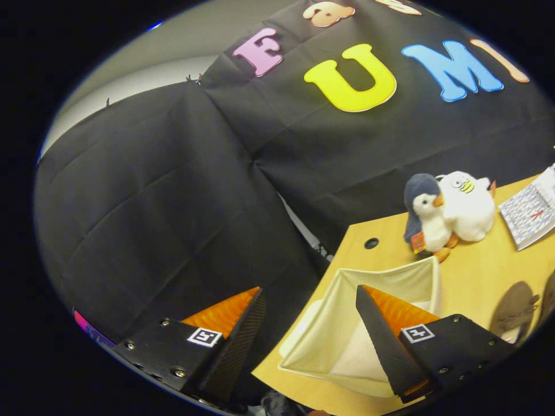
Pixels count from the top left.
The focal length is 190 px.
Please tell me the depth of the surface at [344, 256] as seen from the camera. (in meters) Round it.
0.64 meters.

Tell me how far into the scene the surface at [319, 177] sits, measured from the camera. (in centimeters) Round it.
86 centimeters.

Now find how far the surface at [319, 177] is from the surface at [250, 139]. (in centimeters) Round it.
44 centimeters.

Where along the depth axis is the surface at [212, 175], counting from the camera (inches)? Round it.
33 inches.

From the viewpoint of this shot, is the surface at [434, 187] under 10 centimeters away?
Nope.

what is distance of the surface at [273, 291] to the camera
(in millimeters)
839 millimeters.

